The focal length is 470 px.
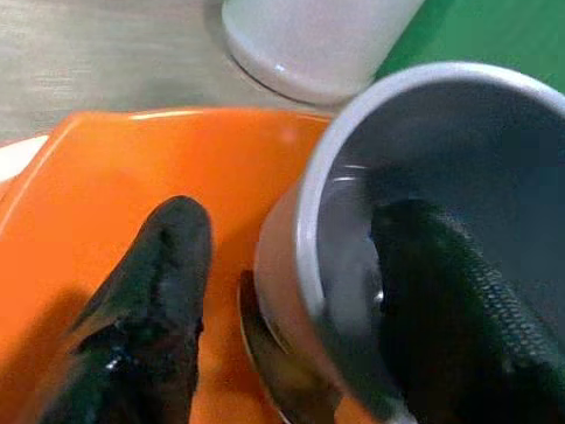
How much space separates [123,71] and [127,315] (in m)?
0.204

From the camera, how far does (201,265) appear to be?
0.277 ft

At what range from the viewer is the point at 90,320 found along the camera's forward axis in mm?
65

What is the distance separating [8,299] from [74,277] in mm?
18

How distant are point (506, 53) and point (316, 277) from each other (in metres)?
0.236

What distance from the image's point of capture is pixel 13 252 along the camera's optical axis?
10.5 centimetres

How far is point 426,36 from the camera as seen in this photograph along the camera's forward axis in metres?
0.295

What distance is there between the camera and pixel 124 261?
76 mm

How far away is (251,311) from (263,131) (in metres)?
0.059

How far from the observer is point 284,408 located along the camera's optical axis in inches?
5.45

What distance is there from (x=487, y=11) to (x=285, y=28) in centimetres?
11.4

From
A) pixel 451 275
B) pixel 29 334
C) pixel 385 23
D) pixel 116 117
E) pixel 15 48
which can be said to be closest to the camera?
pixel 451 275

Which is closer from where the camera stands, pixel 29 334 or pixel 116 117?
pixel 29 334

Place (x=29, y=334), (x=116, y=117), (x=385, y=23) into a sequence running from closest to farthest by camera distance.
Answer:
(x=29, y=334)
(x=116, y=117)
(x=385, y=23)

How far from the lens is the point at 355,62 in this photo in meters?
0.275

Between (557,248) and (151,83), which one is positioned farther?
(151,83)

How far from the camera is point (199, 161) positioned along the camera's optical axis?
0.149m

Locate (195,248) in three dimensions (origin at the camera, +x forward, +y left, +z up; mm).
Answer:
(84, 16, -6)

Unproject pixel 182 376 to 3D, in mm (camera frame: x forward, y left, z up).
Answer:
(71, 15, -24)

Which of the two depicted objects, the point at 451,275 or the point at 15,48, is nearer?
the point at 451,275

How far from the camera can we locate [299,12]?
0.251m

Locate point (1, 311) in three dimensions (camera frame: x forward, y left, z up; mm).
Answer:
(100, 60, -21)
